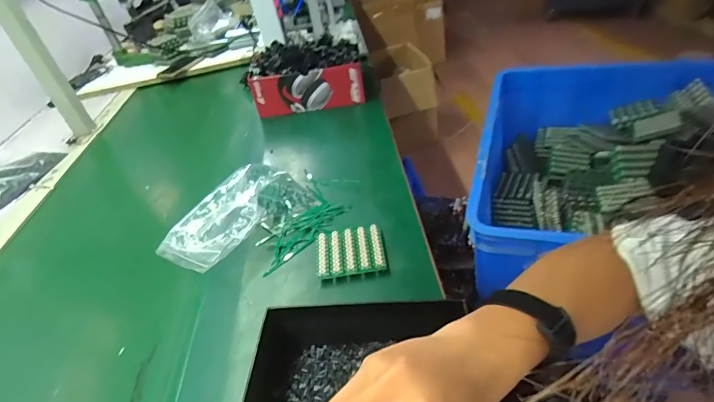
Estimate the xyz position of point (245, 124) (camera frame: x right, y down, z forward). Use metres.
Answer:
(-0.394, -0.272, 1.464)

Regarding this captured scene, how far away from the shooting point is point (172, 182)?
165.0 centimetres

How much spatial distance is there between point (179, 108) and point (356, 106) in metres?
0.81

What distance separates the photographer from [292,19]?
1.23m

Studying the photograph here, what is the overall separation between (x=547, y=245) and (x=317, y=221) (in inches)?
13.00

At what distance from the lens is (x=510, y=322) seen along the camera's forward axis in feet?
0.94

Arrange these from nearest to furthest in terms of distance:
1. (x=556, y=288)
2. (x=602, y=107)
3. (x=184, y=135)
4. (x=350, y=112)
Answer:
(x=556, y=288) → (x=350, y=112) → (x=602, y=107) → (x=184, y=135)

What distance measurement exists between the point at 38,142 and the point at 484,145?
1.08 metres

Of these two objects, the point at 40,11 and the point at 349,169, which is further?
the point at 40,11

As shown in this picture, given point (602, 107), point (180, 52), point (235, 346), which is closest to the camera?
point (235, 346)

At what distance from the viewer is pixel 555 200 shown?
33.47 inches

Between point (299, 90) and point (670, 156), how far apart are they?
2.411 ft

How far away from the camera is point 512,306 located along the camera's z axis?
0.30 metres

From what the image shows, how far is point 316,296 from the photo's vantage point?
50.6cm

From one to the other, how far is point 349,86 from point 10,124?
0.93 meters

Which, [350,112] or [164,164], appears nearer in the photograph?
[350,112]

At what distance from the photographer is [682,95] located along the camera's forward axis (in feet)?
3.05

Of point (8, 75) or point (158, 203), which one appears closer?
point (8, 75)

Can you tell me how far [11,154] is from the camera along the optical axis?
1034 millimetres

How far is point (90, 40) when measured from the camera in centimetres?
149.4

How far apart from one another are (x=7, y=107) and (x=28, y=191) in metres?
0.44

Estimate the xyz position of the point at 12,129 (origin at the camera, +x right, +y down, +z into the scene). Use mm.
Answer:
(-914, -189, 1099)

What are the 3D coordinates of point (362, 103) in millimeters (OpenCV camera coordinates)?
(11, -206, 879)
